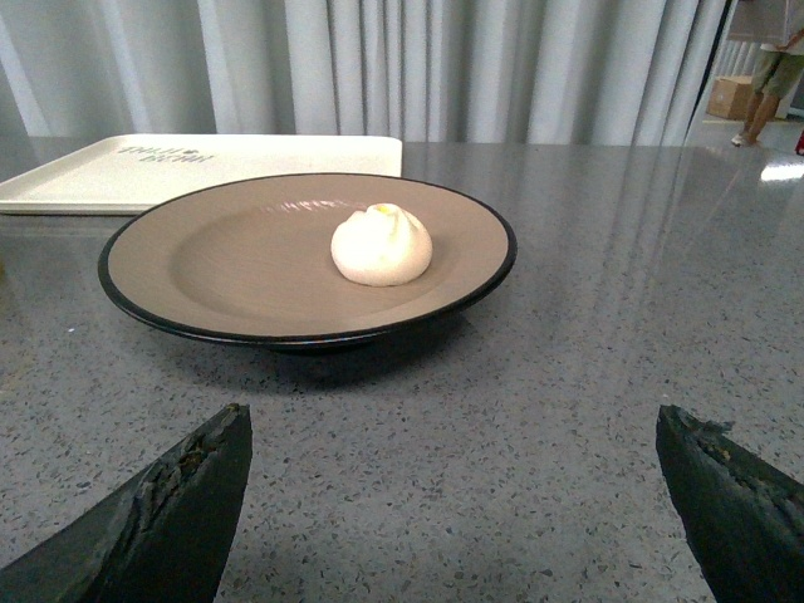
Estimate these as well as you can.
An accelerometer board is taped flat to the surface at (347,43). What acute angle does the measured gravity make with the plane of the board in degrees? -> 2 deg.
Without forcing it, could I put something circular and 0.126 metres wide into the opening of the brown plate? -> Yes.
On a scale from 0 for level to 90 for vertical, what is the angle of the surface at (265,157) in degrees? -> 3 deg.
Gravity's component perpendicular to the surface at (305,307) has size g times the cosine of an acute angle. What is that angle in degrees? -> 1 deg.
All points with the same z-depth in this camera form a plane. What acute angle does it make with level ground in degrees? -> 61 deg.
